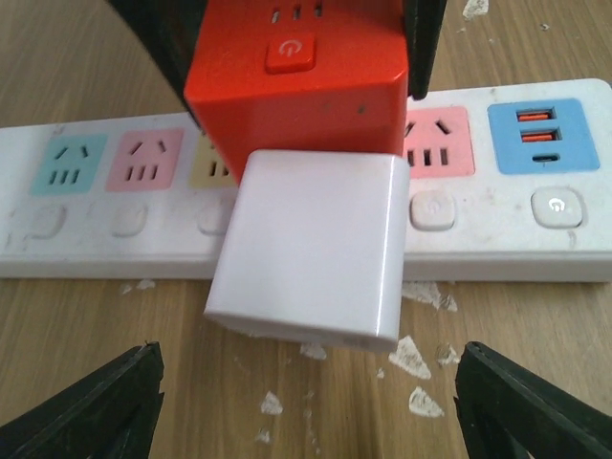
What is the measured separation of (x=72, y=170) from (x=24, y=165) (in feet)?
0.10

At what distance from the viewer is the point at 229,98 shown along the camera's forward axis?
0.317ft

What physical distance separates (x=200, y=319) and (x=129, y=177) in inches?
2.89

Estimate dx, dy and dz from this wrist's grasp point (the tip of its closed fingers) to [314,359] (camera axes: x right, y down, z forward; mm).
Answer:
(3, 17, 58)

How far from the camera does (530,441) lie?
0.07 meters

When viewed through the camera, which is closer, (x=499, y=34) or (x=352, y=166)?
(x=352, y=166)

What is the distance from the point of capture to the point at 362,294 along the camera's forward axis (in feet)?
0.29

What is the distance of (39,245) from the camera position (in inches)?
6.54

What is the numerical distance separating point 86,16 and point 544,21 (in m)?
0.32

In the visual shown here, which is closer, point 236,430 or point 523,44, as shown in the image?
point 236,430

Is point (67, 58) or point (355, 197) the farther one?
point (67, 58)

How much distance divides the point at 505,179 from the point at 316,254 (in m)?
0.09

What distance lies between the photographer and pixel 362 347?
0.309 ft

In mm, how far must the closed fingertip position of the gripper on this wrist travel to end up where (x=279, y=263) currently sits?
27

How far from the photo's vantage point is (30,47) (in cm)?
28.6

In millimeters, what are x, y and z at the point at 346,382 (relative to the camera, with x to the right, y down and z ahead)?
(17, 58, 147)

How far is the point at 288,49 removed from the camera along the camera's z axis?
0.10 m

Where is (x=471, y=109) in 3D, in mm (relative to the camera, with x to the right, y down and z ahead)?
(69, -51, 153)

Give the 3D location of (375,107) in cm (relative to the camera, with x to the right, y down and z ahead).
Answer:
(1.8, -3.2, 9.6)

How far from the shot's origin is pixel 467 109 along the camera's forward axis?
0.504 feet

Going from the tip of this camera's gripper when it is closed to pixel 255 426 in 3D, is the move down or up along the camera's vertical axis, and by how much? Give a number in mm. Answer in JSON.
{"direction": "down", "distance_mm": 42}

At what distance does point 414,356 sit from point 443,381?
13 mm

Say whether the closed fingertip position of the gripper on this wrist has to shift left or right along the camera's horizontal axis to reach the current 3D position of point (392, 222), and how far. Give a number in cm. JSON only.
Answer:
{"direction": "right", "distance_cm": 2.2}

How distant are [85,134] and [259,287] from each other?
0.497 ft

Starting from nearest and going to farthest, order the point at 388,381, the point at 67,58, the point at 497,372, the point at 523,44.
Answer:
1. the point at 497,372
2. the point at 388,381
3. the point at 523,44
4. the point at 67,58

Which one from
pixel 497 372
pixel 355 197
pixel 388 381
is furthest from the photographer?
pixel 388 381

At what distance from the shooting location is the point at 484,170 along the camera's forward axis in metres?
0.14
